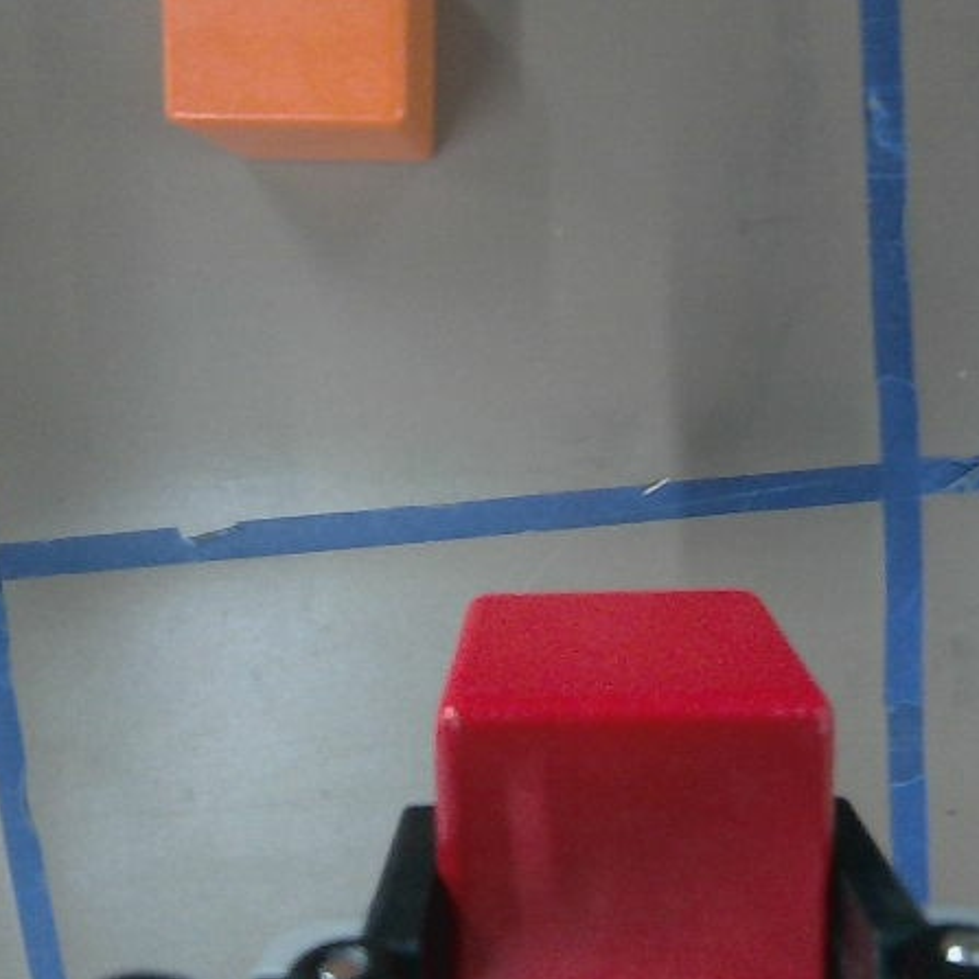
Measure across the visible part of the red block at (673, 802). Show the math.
Actual size ≈ 5.0 cm
Opposite edges: (439, 802), (831, 802)
Size in pixels = 831 - 439 = 392 px
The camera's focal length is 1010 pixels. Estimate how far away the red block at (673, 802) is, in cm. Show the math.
Depth = focal length × actual size / size in pixels = 1010 × 5.0 / 392 = 12.9 cm
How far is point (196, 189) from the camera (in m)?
0.255
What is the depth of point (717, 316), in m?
0.260
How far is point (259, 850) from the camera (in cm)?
28.4
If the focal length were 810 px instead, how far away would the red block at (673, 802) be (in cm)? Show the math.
Depth = focal length × actual size / size in pixels = 810 × 5.0 / 392 = 10.3 cm
